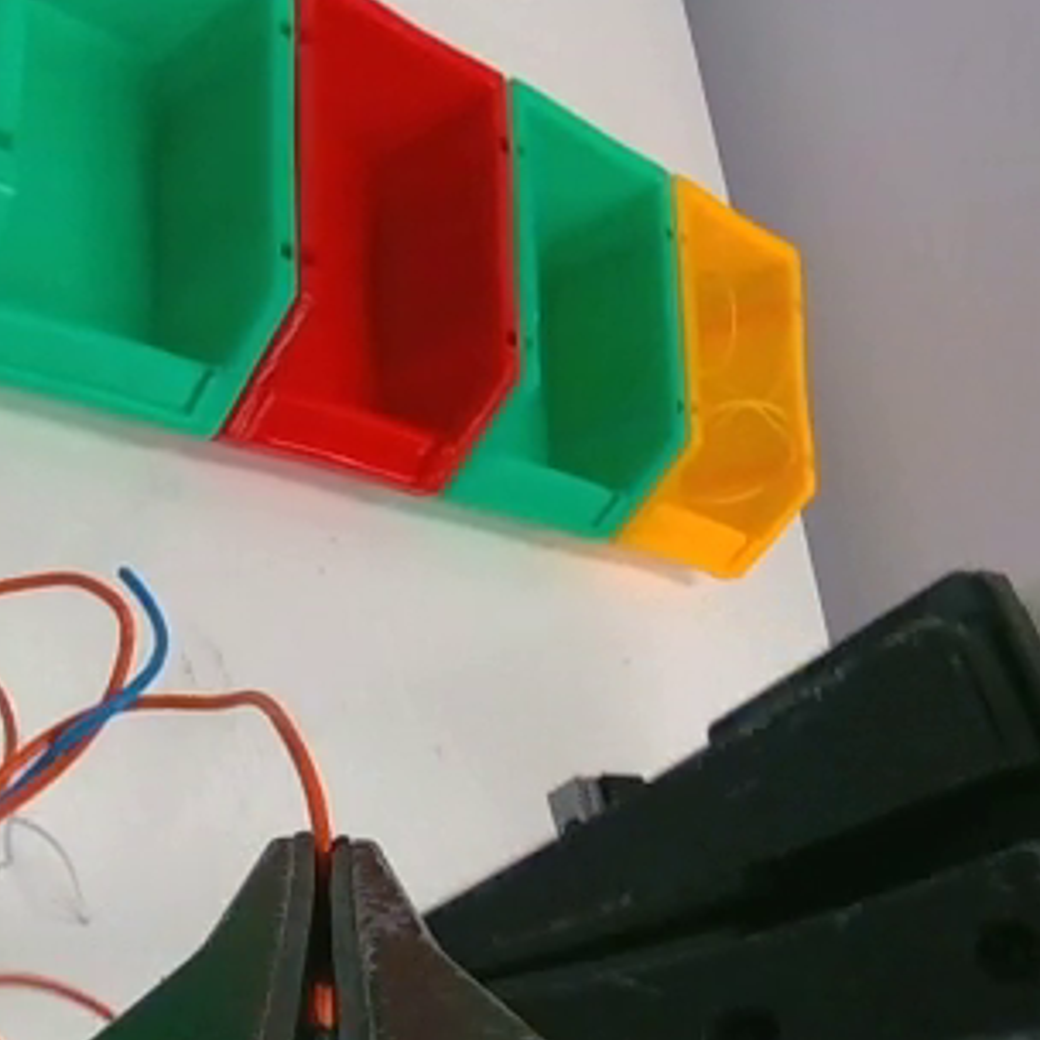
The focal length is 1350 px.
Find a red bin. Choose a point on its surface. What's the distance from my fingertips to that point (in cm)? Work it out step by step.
Where the fingertips would meet: at (322, 863), depth: about 14.9 cm
Red bin: at (384, 378), depth: about 60.5 cm
Ahead = object depth - fingertip depth = 60.5 - 14.9 = 45.6 cm
Right of the fingertips: about 2.3 cm
Down from the fingertips: about -16.6 cm
Distance = sqrt(ahead^2 + right^2 + down^2) = sqrt(45.6^2 + 2.3^2 + (-16.6)^2) = 48.6 cm
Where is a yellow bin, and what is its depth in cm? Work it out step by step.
Pixel: (720, 508)
Edge pixels: (708, 573), (762, 228)
Apparent size = sqrt((762 - 708)^2 + (573 - 228)^2) = 349 px
True size: about 18.4 cm
Distance from the camera = focal length * true size / apparent size = 1350 * 18.4 / 349 = 71.2 cm
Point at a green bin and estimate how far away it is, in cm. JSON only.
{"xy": [97, 227], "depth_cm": 51.6}
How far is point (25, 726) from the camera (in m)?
0.475
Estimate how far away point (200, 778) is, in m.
0.522
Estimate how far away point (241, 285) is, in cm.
49.0
